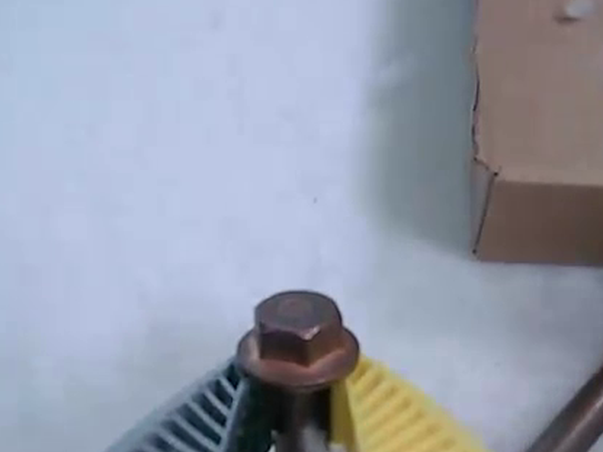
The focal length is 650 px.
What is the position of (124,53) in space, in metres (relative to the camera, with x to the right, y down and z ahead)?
(-0.064, -0.063, 0.243)

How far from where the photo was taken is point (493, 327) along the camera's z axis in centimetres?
17.5

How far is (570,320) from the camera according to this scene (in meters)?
0.175

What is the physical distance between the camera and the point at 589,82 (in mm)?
217

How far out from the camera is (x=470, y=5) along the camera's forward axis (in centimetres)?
25.0

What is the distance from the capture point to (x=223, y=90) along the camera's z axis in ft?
0.755

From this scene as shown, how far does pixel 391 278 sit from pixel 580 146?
0.244ft

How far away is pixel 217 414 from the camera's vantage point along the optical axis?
4.16 inches

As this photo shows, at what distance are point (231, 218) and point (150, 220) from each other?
0.081ft

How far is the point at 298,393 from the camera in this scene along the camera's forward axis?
0.364 feet

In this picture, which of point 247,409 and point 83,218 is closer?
point 247,409

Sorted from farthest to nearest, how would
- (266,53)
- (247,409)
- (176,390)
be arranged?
(266,53)
(176,390)
(247,409)

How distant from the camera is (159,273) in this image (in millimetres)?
189

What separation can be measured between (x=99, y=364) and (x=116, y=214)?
0.049 m

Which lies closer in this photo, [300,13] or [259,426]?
[259,426]

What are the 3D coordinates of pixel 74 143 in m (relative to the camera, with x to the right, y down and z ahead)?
(-0.074, -0.027, 0.219)

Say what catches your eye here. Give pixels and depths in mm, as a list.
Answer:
- bolt [300,340]: 110 mm

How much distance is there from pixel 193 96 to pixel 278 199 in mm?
54
